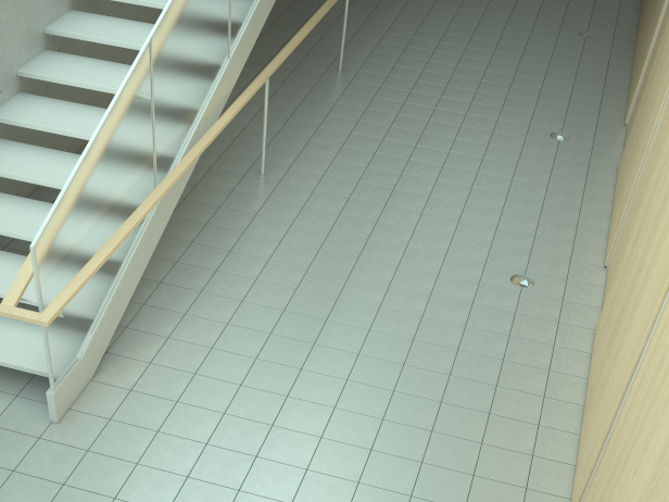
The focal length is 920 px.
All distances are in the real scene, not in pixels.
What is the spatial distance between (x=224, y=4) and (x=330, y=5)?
272 cm

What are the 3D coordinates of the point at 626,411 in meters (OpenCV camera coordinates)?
(1.46, 0.78, 4.70)

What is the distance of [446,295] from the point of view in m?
7.37

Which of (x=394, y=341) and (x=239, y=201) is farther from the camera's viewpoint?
(x=239, y=201)

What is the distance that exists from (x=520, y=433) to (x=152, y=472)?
7.79 ft

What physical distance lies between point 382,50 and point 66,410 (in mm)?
7204

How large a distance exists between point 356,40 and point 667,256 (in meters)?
7.77

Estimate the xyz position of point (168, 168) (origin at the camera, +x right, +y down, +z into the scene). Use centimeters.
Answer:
(-116, -54, 691)

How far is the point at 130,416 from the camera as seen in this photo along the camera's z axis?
574cm

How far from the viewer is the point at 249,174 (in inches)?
348

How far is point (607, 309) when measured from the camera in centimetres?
672

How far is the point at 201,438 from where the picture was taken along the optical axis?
5.63 meters

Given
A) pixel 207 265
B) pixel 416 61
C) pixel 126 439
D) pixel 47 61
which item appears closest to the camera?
pixel 126 439

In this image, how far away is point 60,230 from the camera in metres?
5.40

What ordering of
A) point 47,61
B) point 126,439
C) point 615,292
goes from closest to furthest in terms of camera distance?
point 126,439 → point 615,292 → point 47,61

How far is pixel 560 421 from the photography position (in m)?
6.13

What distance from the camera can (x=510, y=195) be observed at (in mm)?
8956

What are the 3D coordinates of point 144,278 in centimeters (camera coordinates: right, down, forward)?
(-142, 19, 718)

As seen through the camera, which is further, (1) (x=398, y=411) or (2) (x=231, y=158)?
(2) (x=231, y=158)

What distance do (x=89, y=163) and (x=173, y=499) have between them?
1.98 m

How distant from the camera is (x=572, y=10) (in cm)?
1374

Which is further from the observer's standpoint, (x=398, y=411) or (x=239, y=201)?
(x=239, y=201)

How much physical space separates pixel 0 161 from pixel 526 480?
440 centimetres
